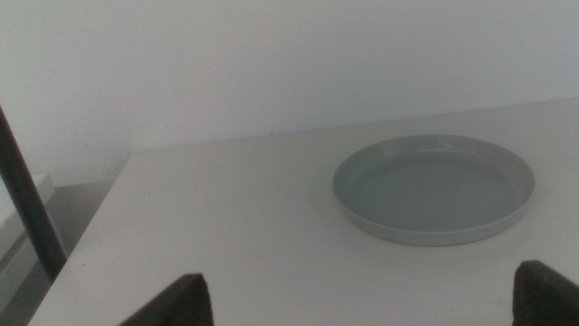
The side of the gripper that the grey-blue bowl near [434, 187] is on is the right.
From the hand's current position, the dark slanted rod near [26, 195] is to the left.
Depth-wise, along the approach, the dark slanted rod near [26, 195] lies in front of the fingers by 266 mm.
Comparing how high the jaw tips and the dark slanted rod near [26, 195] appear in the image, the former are lower.
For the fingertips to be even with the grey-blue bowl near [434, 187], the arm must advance 355 mm.
